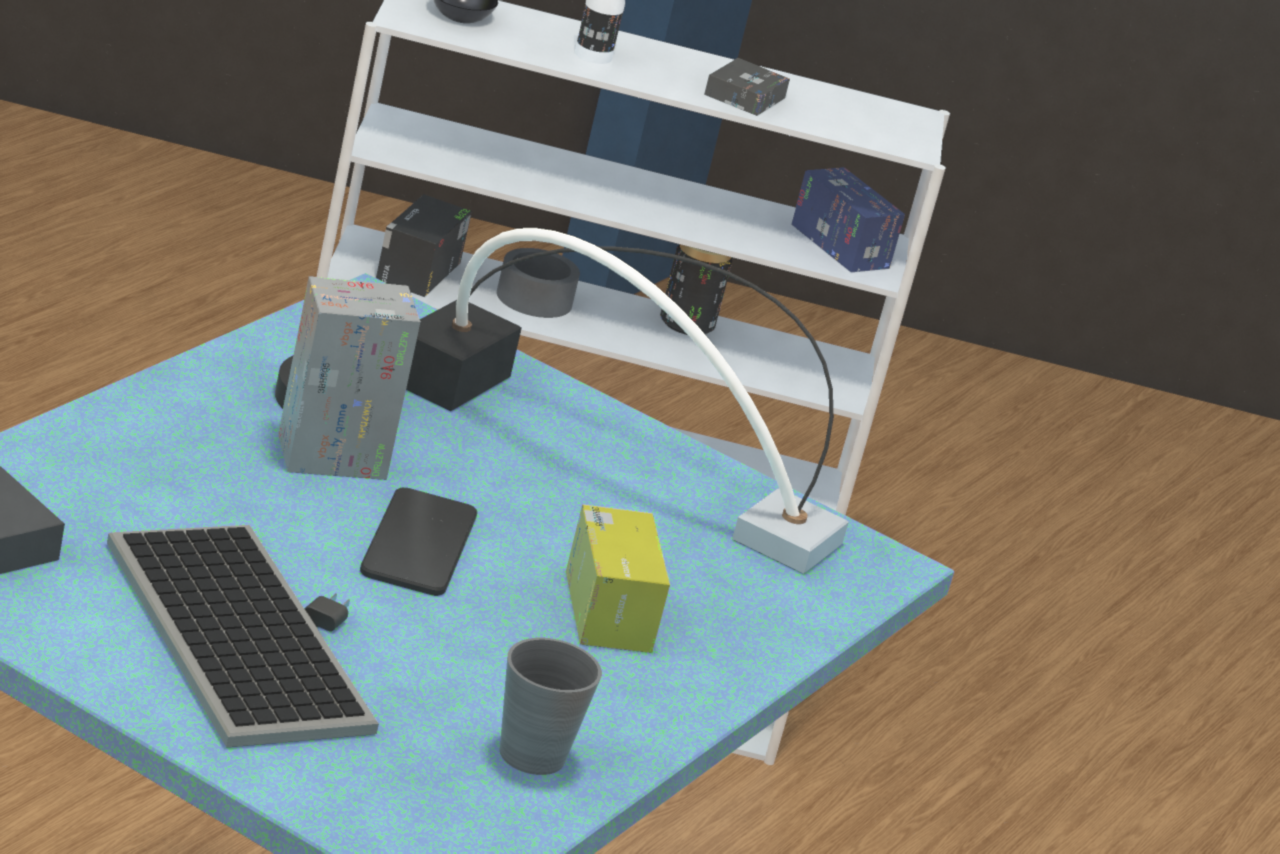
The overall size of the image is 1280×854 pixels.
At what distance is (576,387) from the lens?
3.338 meters

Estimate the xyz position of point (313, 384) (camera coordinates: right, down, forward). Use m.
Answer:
(-0.292, -0.038, 3.027)

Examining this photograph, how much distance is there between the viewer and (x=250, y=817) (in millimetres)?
2613

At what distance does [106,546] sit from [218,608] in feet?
0.459

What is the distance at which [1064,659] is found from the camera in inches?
192.68

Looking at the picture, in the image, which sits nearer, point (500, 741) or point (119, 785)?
point (500, 741)

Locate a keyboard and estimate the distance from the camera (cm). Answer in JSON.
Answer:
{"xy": [241, 636], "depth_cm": 278.4}

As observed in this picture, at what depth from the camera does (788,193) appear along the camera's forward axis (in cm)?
567.4

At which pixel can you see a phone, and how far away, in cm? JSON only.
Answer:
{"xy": [419, 541], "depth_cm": 299.7}

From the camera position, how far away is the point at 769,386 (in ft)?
13.954

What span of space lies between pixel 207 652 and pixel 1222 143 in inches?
124.17

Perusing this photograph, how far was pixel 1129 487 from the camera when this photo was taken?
17.777 feet

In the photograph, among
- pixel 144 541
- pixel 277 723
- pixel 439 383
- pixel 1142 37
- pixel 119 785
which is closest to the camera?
pixel 277 723

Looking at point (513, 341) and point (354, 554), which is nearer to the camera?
point (354, 554)

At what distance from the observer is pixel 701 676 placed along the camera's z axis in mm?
2919

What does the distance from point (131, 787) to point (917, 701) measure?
1161mm

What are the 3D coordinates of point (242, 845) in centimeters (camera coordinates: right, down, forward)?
(-47.8, 50.4, 407.3)

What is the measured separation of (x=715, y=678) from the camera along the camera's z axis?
2921 mm

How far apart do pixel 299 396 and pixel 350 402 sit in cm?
4.6
